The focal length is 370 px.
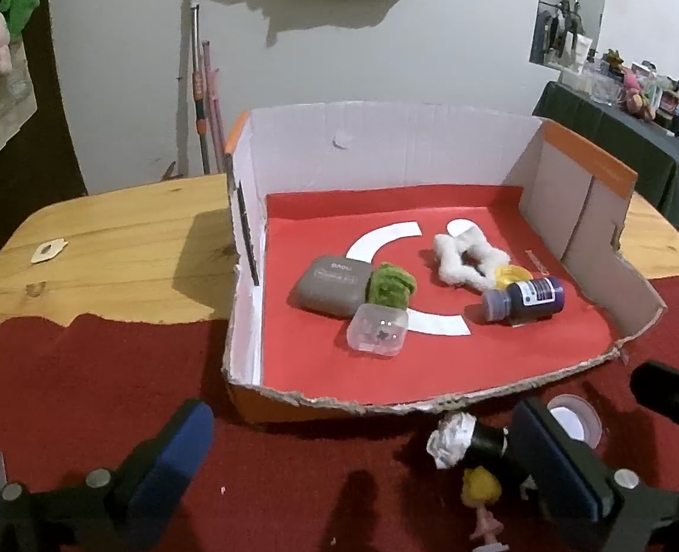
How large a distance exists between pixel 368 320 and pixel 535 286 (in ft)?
0.395

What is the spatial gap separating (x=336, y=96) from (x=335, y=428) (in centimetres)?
117.2

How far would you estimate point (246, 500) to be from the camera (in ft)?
0.506

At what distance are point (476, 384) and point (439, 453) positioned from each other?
0.199 feet

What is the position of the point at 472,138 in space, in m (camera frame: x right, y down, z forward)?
(0.119, -0.127, 0.304)

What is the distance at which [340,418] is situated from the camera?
0.190 m

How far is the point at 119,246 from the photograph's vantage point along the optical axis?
32.6 centimetres

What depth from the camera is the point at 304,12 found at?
92.7 centimetres

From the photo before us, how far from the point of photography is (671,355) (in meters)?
0.209

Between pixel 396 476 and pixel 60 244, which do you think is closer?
pixel 396 476

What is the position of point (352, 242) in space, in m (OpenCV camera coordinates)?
(0.011, -0.028, 0.308)

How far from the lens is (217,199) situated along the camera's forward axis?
382 millimetres

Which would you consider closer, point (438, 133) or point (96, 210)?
point (438, 133)

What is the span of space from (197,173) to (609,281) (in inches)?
52.32

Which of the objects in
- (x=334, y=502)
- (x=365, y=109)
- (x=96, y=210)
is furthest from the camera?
(x=96, y=210)

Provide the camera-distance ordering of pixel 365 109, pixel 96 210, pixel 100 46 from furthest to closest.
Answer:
pixel 100 46, pixel 96 210, pixel 365 109

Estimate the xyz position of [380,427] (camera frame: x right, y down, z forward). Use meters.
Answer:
(0.022, 0.082, 0.186)

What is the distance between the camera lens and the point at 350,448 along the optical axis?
0.178m

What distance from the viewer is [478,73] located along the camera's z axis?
1.065 metres

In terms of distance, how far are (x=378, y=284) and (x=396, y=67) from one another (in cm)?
110.1

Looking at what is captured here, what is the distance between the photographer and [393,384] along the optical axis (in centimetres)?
20.1

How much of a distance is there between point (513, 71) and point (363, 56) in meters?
0.533

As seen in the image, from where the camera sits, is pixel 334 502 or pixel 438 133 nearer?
pixel 334 502
